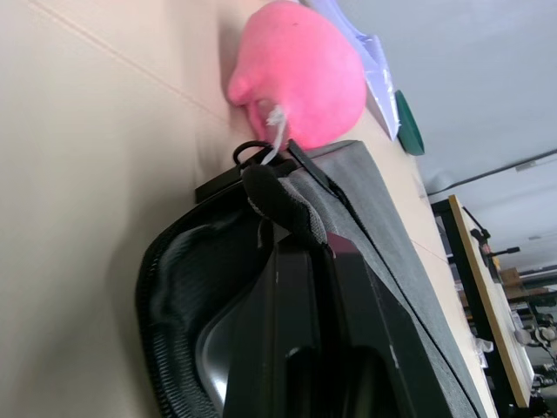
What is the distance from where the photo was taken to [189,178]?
0.153 metres

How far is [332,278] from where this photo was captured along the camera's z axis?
7.0 centimetres

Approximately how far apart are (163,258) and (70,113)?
6.1 cm

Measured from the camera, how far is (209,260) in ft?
0.357

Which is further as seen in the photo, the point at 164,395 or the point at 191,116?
the point at 191,116

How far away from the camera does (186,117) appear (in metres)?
0.169

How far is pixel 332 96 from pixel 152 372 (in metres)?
0.163

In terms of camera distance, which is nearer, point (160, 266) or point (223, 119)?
point (160, 266)

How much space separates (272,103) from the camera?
0.630ft

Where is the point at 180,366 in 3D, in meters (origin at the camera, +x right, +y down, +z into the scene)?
(-0.028, 0.045, 0.095)

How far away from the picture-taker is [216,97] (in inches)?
7.68

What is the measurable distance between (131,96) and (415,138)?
24.76 inches

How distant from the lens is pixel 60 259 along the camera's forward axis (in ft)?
0.314

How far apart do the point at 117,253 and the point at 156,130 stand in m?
0.061

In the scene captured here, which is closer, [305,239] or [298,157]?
[305,239]

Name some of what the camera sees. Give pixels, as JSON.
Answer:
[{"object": "zipper pull ring", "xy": [253, 156]}]

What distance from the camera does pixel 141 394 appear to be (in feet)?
0.318

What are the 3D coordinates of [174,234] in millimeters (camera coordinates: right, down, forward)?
(-34, 9, 110)
